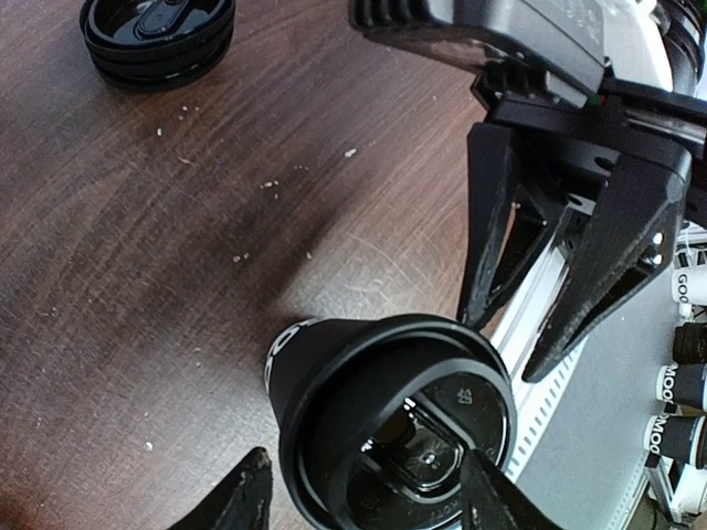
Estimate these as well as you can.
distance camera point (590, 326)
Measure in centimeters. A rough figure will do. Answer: 12
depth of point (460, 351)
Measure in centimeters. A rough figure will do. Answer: 11
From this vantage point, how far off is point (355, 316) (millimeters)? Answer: 237
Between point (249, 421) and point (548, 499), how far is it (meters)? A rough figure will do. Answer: 0.34
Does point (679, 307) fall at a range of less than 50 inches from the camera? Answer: yes
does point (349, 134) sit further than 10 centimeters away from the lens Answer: yes
